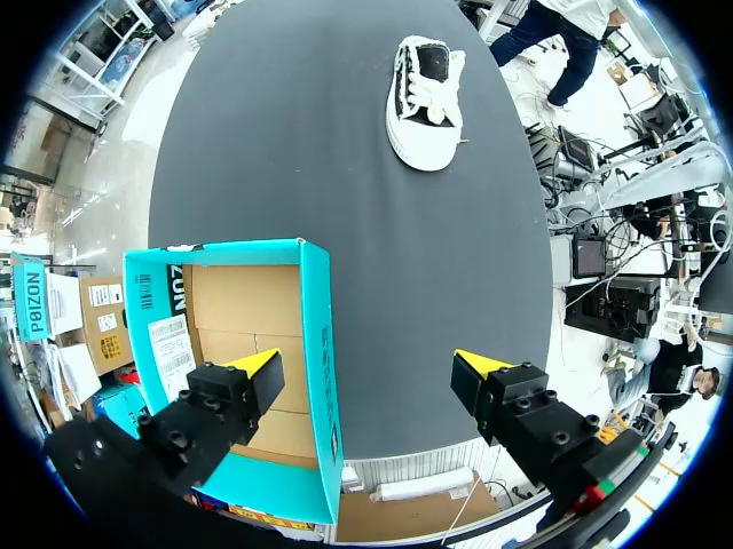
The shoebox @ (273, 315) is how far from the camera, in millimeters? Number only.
306
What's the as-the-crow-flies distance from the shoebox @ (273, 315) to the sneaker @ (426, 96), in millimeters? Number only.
348
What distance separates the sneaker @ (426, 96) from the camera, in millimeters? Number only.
239
